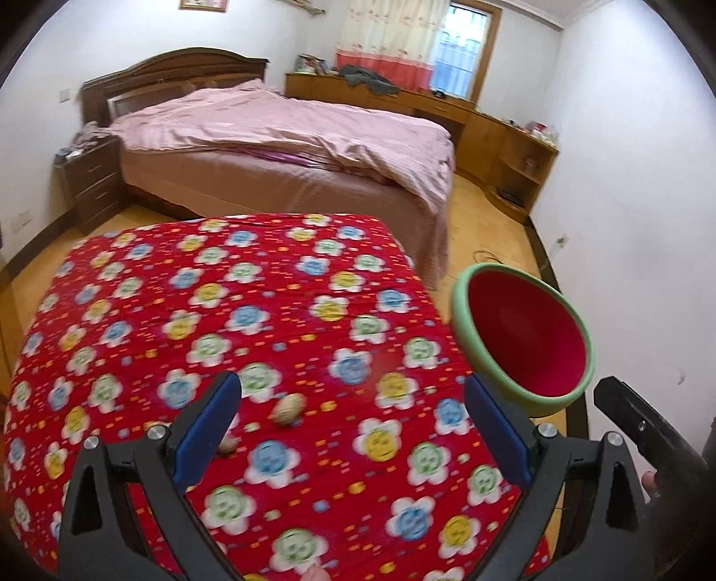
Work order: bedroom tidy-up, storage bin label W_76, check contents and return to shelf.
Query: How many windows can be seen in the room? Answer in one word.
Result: One
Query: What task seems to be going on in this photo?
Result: A gripper seems to be reaching toward small, light brown objects on the flowered cloth, probably to pick them up.
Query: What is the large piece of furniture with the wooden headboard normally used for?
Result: It is normally used for sleeping or resting.
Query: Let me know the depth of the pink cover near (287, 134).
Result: 92.5 cm
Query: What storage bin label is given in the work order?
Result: The storage bin label is W_76.
